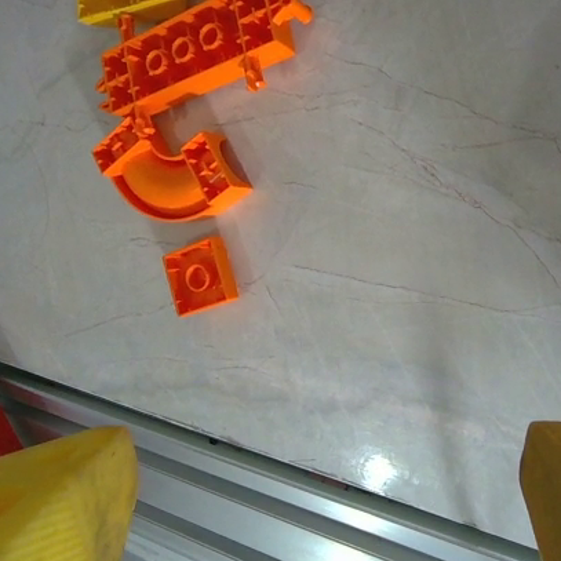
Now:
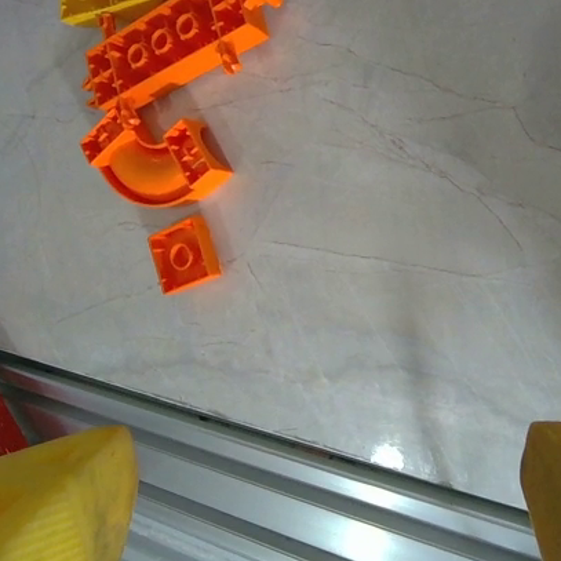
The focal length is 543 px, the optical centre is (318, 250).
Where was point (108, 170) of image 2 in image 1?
[121, 180]
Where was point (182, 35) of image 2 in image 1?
[205, 45]
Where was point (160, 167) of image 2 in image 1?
[176, 180]
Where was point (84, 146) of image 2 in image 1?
[97, 155]
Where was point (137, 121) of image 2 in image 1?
[152, 131]
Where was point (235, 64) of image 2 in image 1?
[259, 81]
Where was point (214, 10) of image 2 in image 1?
[240, 22]
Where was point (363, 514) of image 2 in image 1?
[380, 550]
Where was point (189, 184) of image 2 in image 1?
[207, 199]
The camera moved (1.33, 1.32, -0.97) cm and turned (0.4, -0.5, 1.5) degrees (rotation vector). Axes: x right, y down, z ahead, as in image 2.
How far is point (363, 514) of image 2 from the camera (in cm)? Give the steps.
Same point in image 1: (380, 550)
Lens distortion: small
With the camera's turn undone = (380, 550) rotated by (-0.4, 0.5, -1.5) degrees = (393, 554)
Disparity in y = 554 - 514 = 40 px
Pixels from centre = 554 - 250 = 304 px
Depth = (focal length * move down - pixels from centre * move ahead) / disparity = (543 * 1.32 - 304 * (-0.97)) / 40 = (716.76 - (-294.88)) / 40 = 1011.64 / 40 = 25.3 cm
